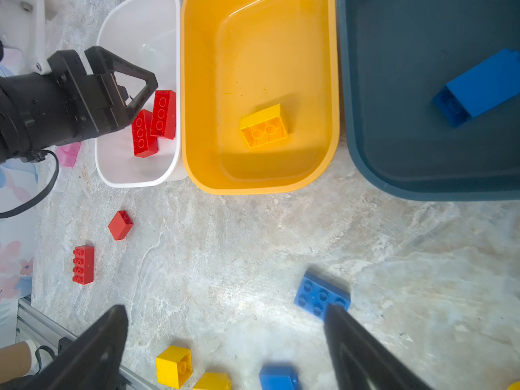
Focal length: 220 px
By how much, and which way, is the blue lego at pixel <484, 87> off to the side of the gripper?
7.7 inches right or so.
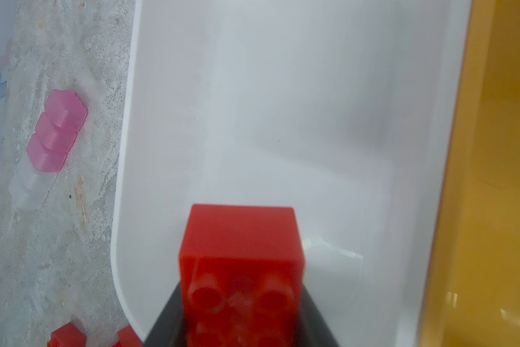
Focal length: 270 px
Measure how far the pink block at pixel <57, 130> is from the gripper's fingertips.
roughly 10.9 inches
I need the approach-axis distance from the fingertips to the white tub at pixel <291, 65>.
Close to 4.8 inches.
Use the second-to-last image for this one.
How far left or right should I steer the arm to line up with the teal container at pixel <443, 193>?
5.9 inches right to line up with the teal container at pixel <443, 193>.
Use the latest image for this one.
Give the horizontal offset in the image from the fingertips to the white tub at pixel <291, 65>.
Something like 1.5 inches right.
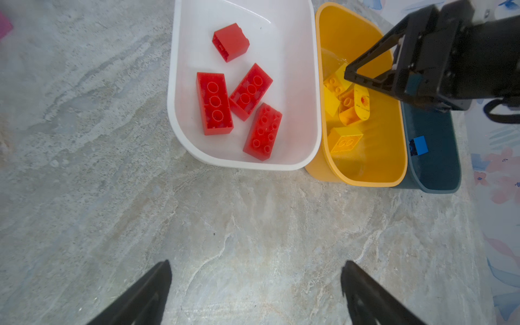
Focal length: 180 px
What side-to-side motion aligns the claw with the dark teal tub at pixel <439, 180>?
My estimate is 14.2 inches right.
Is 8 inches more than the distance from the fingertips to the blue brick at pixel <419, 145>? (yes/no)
No.
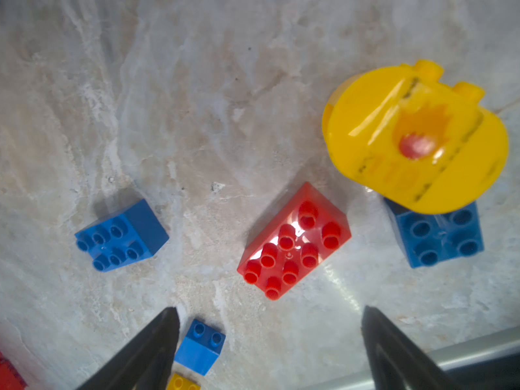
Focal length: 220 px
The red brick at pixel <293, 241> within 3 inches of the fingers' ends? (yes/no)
Yes.
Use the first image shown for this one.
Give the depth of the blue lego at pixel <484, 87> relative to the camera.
It's roughly 6.6 inches from the lens.
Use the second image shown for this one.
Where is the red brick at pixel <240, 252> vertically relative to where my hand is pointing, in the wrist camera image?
A correction of 1.4 inches up.
